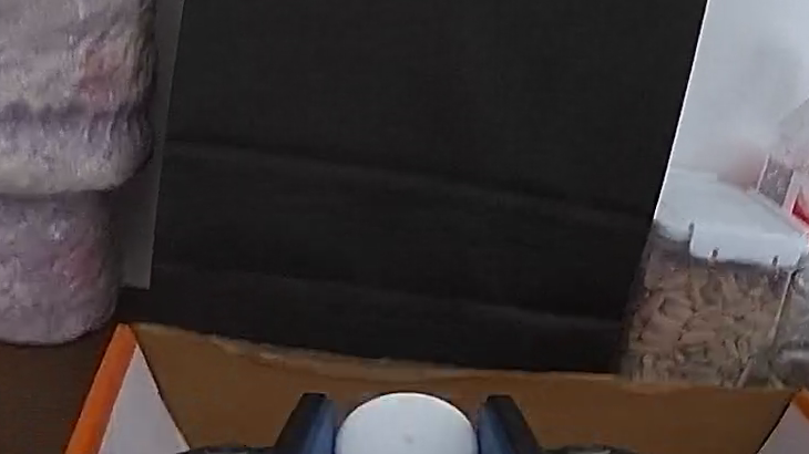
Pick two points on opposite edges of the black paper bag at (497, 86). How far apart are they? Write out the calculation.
Real span: about 24.8 cm
Edges: (182, 27), (676, 120)
Apparent span = sqrt((676 - 182)^2 + (120 - 27)^2) = 503 px
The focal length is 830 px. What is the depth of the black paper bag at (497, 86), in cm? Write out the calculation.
Distance from the camera = focal length * real span / apparent span = 830 * 24.8 / 503 = 40.9 cm
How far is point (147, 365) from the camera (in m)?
0.338
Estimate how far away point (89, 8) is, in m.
0.365
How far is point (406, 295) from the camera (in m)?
0.433
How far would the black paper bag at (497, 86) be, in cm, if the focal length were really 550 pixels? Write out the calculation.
Distance from the camera = focal length * real span / apparent span = 550 * 24.8 / 503 = 27.1 cm
